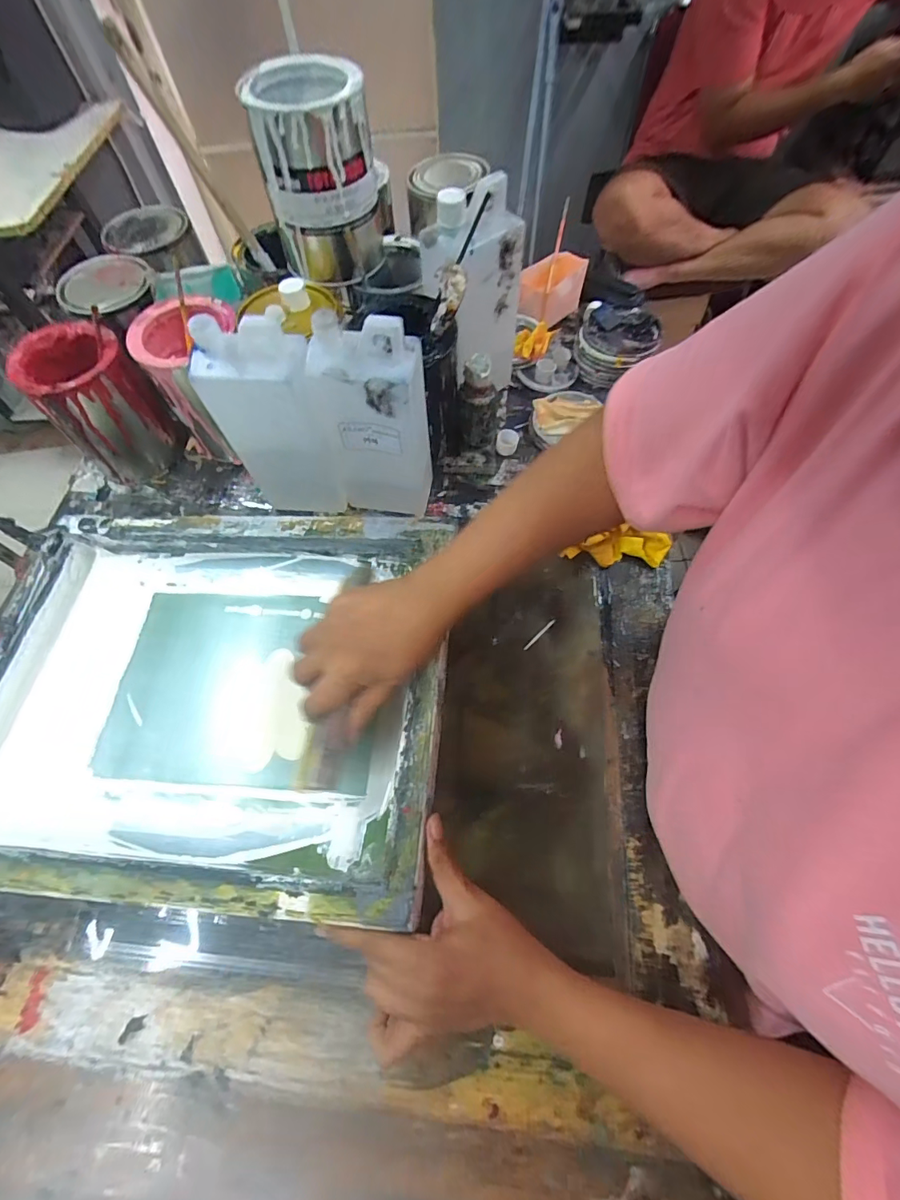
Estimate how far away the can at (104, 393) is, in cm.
54.4
